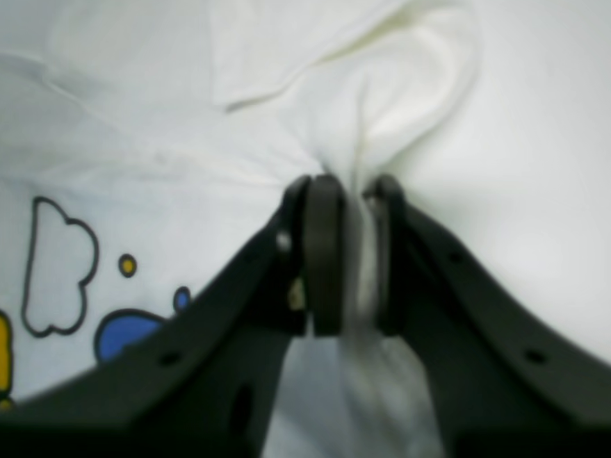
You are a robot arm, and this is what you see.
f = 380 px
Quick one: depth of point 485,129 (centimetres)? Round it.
~13 centimetres
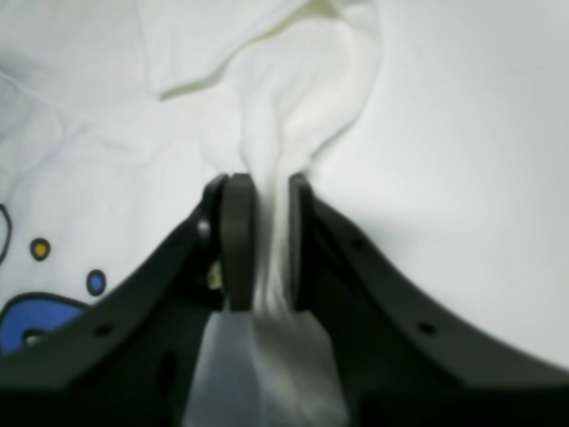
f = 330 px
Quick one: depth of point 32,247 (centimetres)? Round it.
~15 centimetres
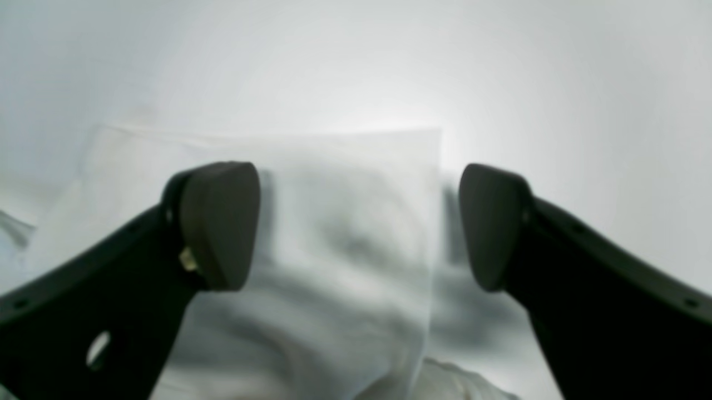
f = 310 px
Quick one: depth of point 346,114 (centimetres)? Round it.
~15 centimetres
